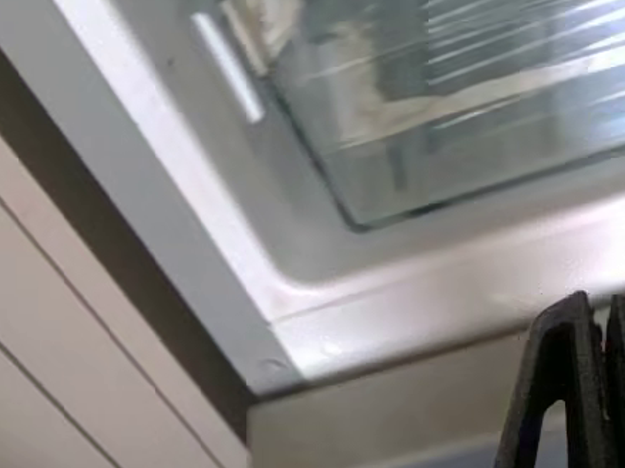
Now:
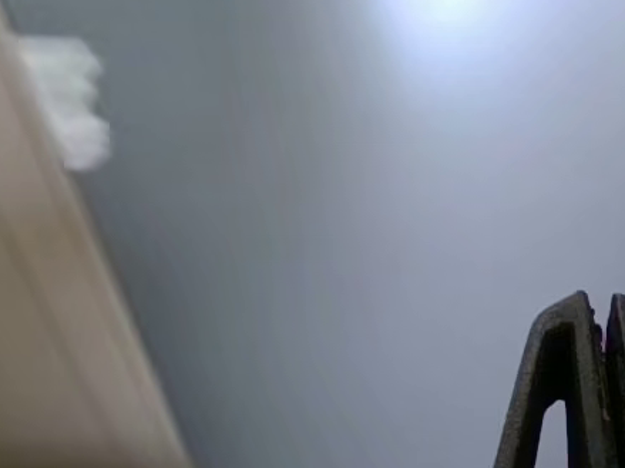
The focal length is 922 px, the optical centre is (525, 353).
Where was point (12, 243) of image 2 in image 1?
out of view
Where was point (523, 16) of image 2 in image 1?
out of view
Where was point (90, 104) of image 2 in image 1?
out of view
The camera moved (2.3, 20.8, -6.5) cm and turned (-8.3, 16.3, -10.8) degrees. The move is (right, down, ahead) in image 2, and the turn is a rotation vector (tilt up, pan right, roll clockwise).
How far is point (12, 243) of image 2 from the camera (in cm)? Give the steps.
Same point in image 1: out of view, so can't triangulate
Depth by eye ≈ 72.1 cm
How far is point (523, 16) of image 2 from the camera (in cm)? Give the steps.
Same point in image 1: out of view, so can't triangulate
Depth by eye ≈ 54.9 cm
